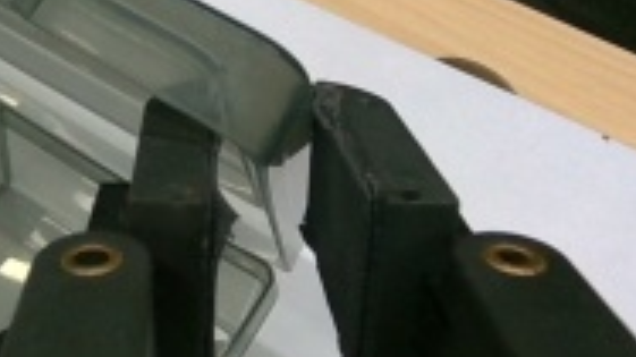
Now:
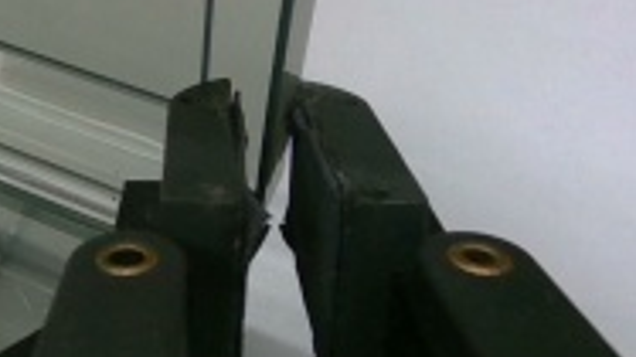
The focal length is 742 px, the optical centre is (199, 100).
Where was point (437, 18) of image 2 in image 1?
hidden
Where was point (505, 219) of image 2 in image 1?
hidden
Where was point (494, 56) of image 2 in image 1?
hidden
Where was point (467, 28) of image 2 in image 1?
hidden
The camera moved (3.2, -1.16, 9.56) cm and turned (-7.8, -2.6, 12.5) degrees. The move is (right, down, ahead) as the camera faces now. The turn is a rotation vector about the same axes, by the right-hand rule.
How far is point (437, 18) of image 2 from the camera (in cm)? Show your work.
Same point in image 1: hidden, so can't triangulate
Estimated depth ≈ 17.8 cm
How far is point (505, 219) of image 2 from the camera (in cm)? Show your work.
Same point in image 1: hidden, so can't triangulate
Estimated depth ≈ 14.9 cm
